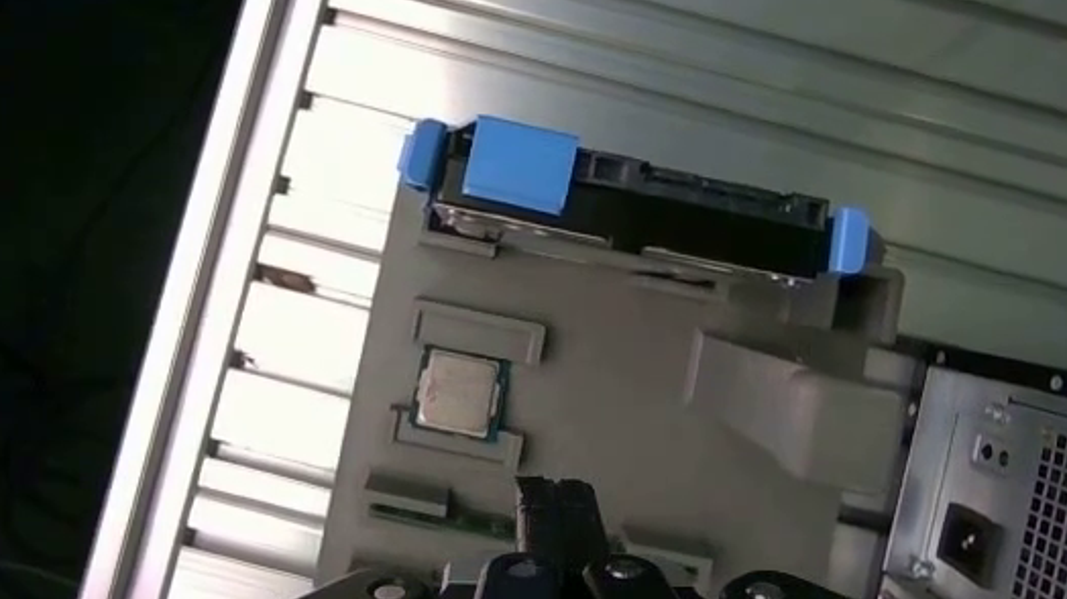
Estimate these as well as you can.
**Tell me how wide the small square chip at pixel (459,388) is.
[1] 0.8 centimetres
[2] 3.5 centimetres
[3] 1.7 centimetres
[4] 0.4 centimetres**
[2] 3.5 centimetres

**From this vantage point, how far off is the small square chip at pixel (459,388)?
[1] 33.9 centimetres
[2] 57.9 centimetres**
[1] 33.9 centimetres

